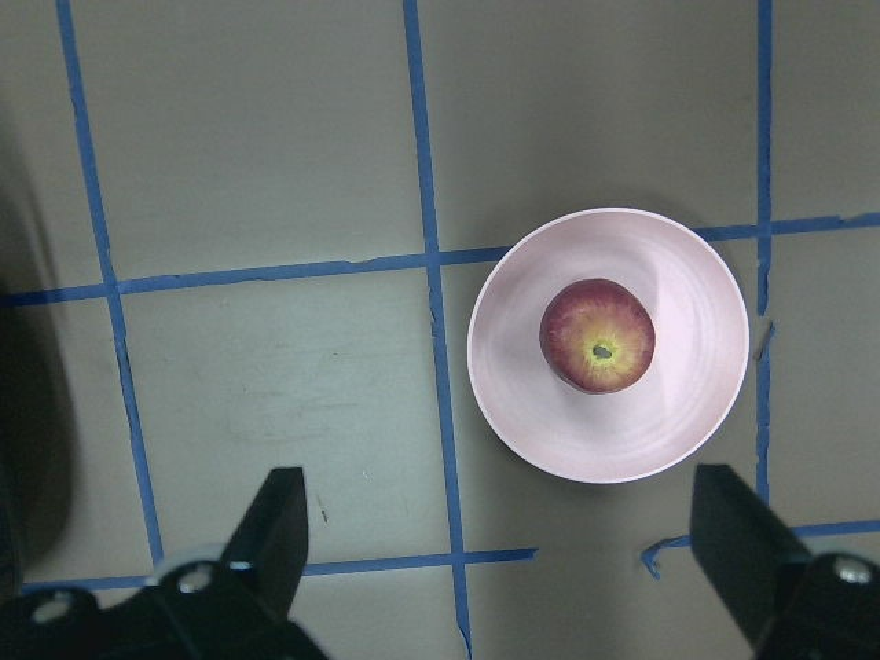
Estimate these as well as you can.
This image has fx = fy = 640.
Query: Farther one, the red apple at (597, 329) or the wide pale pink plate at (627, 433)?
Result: Looks like the wide pale pink plate.
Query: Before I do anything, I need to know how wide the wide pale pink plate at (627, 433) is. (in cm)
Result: Probably around 19.7 cm.
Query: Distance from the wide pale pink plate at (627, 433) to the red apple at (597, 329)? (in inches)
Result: Close to 4.7 in.
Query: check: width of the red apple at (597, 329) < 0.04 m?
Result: No
